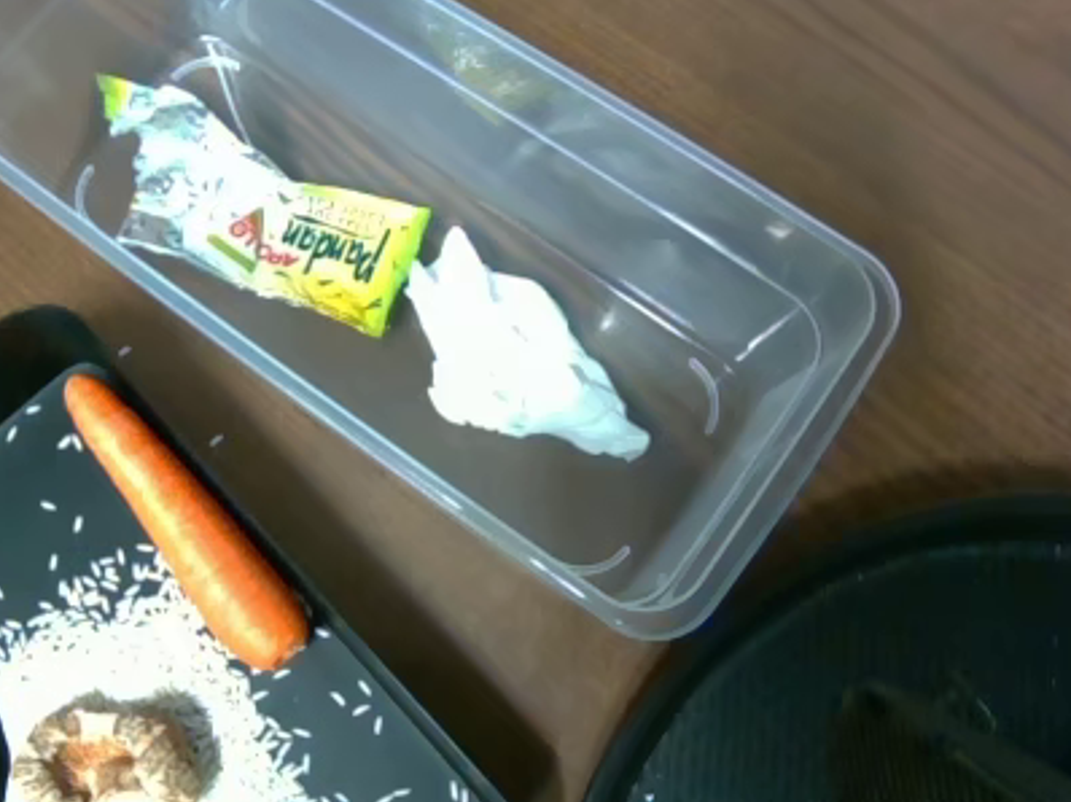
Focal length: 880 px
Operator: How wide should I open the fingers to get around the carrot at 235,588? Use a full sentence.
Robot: Edge to edge, the carrot at 235,588 spans 0.026 meters.
